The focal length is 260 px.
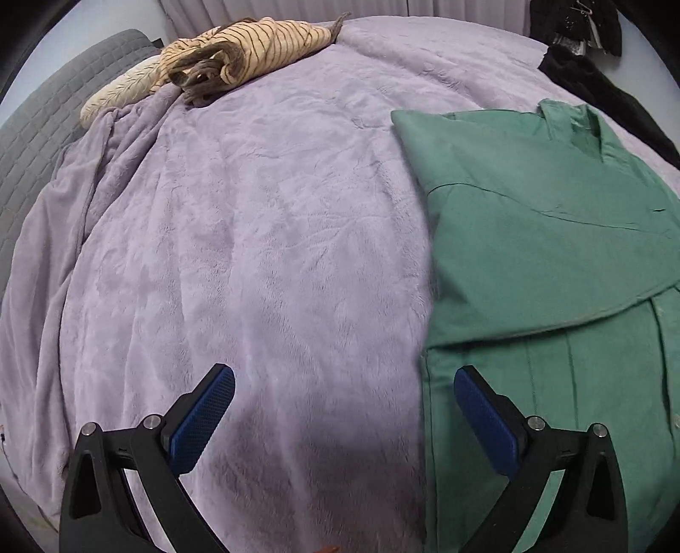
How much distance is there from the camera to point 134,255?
208 millimetres

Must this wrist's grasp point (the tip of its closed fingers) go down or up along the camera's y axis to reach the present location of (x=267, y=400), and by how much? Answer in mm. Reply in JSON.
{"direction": "down", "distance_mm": 26}

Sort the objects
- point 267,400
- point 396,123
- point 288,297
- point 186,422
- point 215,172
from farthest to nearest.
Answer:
point 215,172, point 396,123, point 288,297, point 267,400, point 186,422

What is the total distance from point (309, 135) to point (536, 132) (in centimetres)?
24.3

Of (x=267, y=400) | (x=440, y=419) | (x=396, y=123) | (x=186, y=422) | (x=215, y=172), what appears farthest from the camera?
(x=215, y=172)

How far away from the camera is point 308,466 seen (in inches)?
4.34

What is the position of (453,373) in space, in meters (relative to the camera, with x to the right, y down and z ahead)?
(0.056, 0.042, 0.118)

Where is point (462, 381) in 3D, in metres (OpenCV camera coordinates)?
(0.052, 0.040, 0.099)

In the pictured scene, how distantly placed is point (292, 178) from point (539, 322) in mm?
216

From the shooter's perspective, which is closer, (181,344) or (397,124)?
(181,344)

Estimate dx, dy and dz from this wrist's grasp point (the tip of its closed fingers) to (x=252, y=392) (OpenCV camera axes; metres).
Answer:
(-0.050, 0.023, 0.002)

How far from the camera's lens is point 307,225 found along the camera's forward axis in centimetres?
18.5

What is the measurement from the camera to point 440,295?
14.2cm

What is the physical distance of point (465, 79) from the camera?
0.798 feet

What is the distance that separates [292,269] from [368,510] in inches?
5.95

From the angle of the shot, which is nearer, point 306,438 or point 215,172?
point 306,438

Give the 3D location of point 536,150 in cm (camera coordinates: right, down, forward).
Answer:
(18.1, -12.9, 16.8)

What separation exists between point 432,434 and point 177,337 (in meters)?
0.17

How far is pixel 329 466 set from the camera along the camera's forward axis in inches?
4.33

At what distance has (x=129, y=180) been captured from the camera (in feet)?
1.01

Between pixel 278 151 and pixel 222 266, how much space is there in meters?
0.14

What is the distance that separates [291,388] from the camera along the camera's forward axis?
13.2 centimetres

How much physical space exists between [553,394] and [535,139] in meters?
0.23

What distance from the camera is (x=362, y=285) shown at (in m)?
0.16

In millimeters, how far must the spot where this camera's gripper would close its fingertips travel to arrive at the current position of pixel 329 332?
20

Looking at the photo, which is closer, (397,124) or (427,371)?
(427,371)

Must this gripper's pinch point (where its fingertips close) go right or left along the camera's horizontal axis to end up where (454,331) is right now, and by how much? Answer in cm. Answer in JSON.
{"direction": "right", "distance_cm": 5.7}
